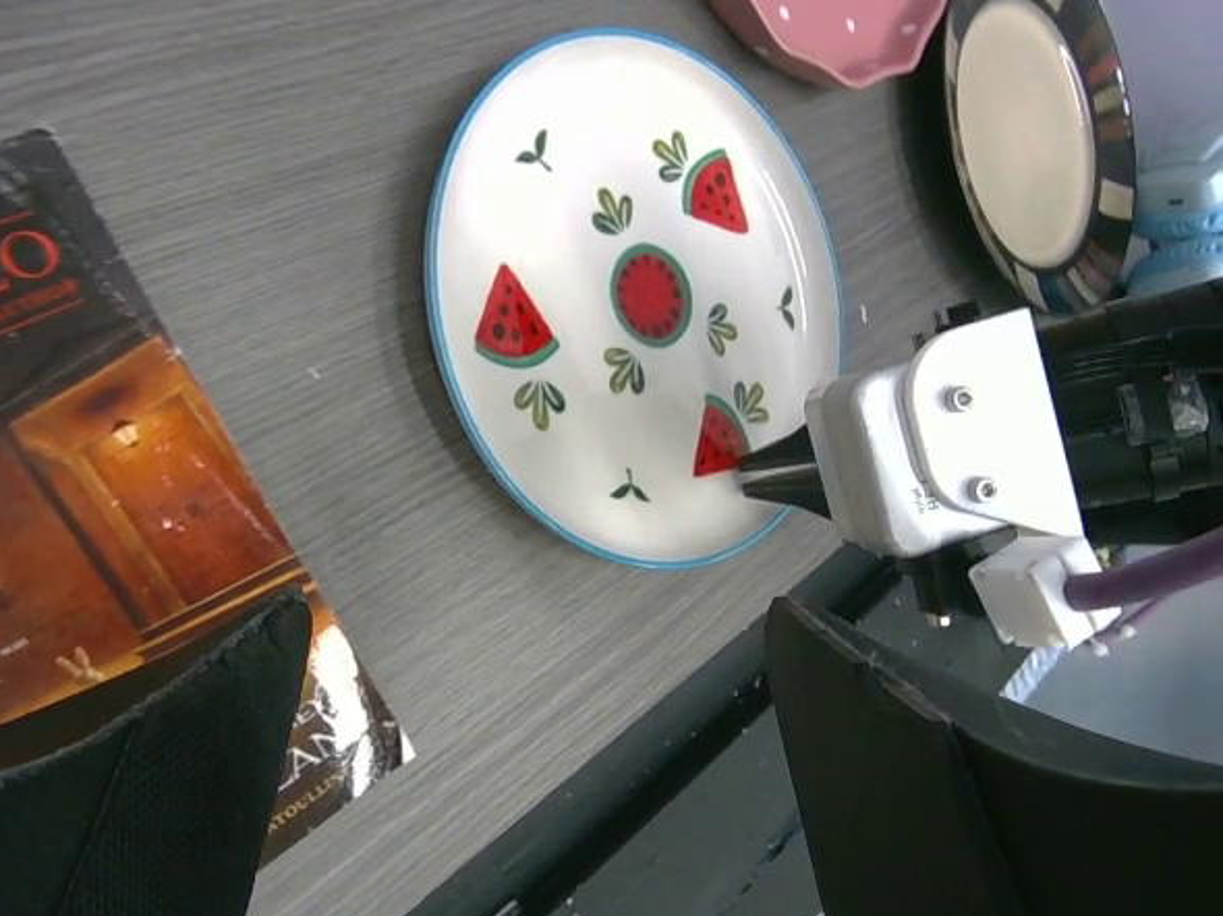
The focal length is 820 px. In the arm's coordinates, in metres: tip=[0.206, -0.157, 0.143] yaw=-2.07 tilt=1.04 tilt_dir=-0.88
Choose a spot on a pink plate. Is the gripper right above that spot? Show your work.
Pink plate: at (834, 42)
Going straight down, the gripper lands at: (325, 577)
Error right in the picture ≈ 0.237 m
Error up in the picture ≈ 0.251 m
Picture right, in the arm's axes = (cos(yaw), sin(yaw)) = (cos(-2.07), sin(-2.07)) = (-0.479, -0.878)
Picture up, in the arm's axes = (-sin(yaw), cos(yaw)) = (0.878, -0.479)
Move = error right × picture right + error up × picture up = 0.237 × (-0.479, -0.878) + 0.251 × (0.878, -0.479) = (0.107, -0.328) m
Goal = tip + move = (0.206, -0.157) + (0.107, -0.328) = (0.313, -0.485) m
Distance to move = √(0.107² + (-0.328)²) = 0.345 m
Lined up (within 0.02 m)? 0.345 ≥ 0.02, so no
